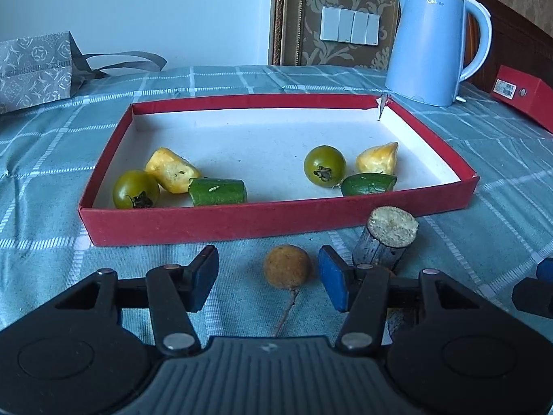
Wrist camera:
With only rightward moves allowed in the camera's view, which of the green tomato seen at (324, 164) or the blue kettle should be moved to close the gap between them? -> the green tomato
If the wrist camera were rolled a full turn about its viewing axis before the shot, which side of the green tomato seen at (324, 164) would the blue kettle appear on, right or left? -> right
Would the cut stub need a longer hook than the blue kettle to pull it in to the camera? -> no
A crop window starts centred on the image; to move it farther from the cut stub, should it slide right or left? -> left
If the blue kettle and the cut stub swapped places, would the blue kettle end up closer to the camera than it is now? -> yes
